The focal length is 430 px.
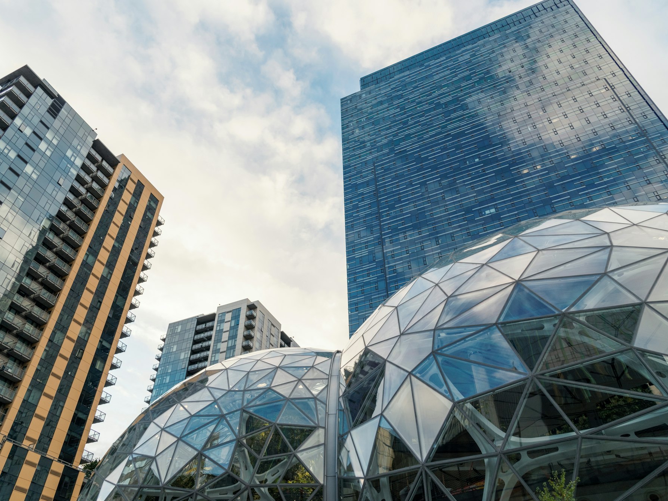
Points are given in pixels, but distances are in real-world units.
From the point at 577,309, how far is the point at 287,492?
30.8 feet

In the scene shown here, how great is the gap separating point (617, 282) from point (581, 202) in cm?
6479

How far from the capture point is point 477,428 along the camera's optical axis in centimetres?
959

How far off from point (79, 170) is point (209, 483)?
50616mm

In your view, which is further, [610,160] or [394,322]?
[610,160]

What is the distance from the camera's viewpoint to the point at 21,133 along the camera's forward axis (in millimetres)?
45949

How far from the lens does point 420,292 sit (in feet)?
49.3

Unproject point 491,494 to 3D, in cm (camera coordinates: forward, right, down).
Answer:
(899, 329, 510)

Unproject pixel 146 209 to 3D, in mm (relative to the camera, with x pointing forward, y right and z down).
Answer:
(62584, -28057, -6040)

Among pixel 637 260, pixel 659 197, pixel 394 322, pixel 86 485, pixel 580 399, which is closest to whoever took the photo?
pixel 580 399

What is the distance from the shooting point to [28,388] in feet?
128

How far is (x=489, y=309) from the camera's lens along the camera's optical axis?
37.7 ft

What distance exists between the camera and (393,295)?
17.9 meters

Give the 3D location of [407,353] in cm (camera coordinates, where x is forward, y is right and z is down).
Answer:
(1240, 212, 298)

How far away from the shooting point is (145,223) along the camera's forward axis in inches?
2430

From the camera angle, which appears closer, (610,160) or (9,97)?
(9,97)

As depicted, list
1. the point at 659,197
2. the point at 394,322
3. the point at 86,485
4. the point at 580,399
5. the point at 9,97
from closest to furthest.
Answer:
the point at 580,399 → the point at 394,322 → the point at 86,485 → the point at 9,97 → the point at 659,197

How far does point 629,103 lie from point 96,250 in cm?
8526

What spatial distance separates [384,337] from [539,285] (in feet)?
16.5

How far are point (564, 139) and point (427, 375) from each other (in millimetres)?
76085

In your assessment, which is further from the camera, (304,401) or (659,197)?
(659,197)

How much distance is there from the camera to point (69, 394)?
141 feet

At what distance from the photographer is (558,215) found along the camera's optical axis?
52.2ft
